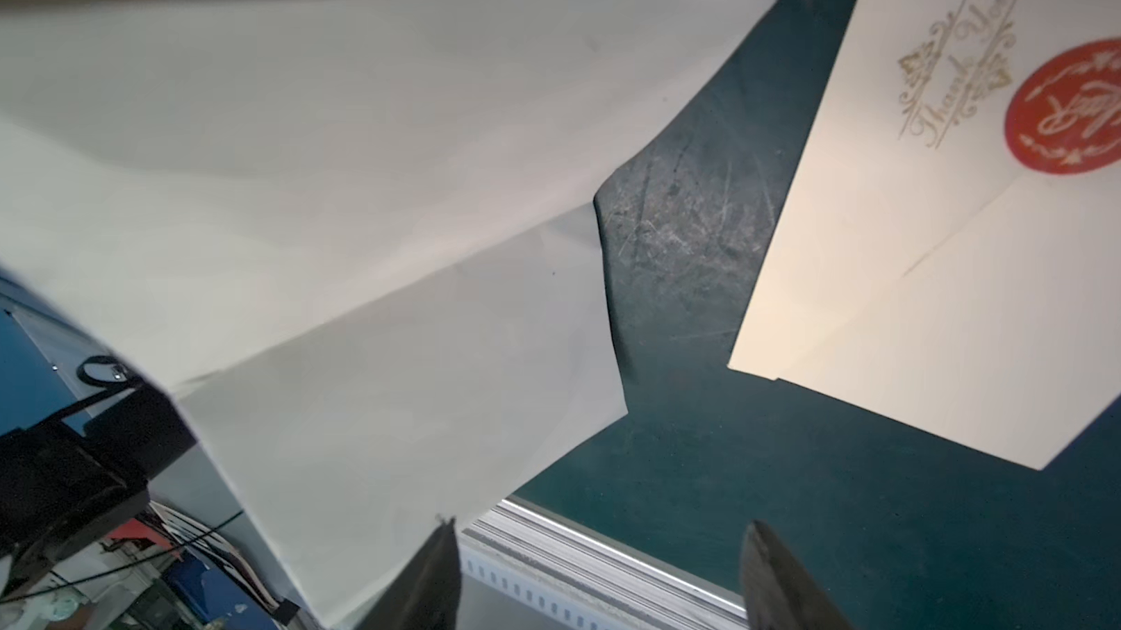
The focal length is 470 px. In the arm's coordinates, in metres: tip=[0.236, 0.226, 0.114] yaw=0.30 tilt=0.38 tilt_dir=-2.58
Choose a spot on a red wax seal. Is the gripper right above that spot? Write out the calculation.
Red wax seal: pixel (1092, 102)
Where the gripper would land: (696, 286)
Gap right in the picture ≈ 0.089 m
Gap up in the picture ≈ 0.071 m
Picture right, in the arm's axes = (cos(yaw), sin(yaw)) = (cos(0.30), sin(0.30)) = (0.955, 0.296)
Picture up, in the arm's axes = (-sin(yaw), cos(yaw)) = (-0.296, 0.955)
Move = gap right · picture right + gap up · picture up = 0.089 · (0.955, 0.296) + 0.071 · (-0.296, 0.955) = (0.064, 0.094) m
New position = tip + move = (0.236, 0.226) + (0.064, 0.094) = (0.300, 0.320) m
Length of the move = √(0.064² + 0.094²) = 0.114 m
Lined up (within 0.02 m)? 0.114 ≥ 0.02, so no
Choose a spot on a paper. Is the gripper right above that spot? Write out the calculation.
Paper: pixel (1000, 345)
Where the gripper would land: (696, 286)
Gap right in the picture ≈ 0.098 m
Gap up in the picture ≈ 0.001 m
Picture right, in the arm's axes = (cos(yaw), sin(yaw)) = (cos(0.30), sin(0.30)) = (0.955, 0.296)
Picture up, in the arm's axes = (-sin(yaw), cos(yaw)) = (-0.296, 0.955)
Move = gap right · picture right + gap up · picture up = 0.098 · (0.955, 0.296) + 0.001 · (-0.296, 0.955) = (0.093, 0.030) m
New position = tip + move = (0.236, 0.226) + (0.093, 0.030) = (0.329, 0.256) m
Length of the move = √(0.093² + 0.030²) = 0.098 m
Lined up (within 0.02 m)? 0.098 ≥ 0.02, so no
